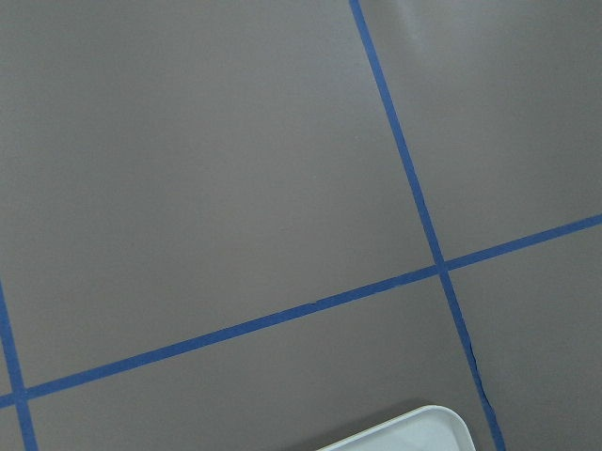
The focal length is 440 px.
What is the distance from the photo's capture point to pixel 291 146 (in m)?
0.436

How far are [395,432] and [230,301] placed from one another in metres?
0.195

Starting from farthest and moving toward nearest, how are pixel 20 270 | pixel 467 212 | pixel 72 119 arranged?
1. pixel 467 212
2. pixel 72 119
3. pixel 20 270

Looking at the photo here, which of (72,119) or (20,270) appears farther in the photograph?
(72,119)

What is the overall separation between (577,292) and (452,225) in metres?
0.147

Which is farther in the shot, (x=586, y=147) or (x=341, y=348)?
(x=586, y=147)

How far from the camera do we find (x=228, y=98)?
43.5 cm

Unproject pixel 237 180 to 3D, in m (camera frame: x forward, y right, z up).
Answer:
(0.424, -0.062, 0.046)

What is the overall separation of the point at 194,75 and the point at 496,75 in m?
0.321

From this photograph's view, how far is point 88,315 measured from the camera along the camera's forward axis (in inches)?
15.34

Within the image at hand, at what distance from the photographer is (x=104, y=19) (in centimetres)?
43.2

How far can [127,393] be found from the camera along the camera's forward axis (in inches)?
15.11

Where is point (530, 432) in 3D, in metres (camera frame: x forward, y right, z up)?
(0.421, 0.222, -0.198)

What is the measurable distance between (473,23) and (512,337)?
1.110ft

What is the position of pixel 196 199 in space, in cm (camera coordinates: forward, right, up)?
(41.6, -10.0, 2.7)

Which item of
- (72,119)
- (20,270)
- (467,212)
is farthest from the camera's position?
(467,212)

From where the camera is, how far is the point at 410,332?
16.61 inches

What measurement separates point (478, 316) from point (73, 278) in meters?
0.384

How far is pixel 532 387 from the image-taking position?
42.8 cm

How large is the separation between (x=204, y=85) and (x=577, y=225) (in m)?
0.411

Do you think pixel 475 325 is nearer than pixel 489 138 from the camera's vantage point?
Yes

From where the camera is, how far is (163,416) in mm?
384

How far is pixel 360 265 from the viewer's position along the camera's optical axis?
42.6 cm
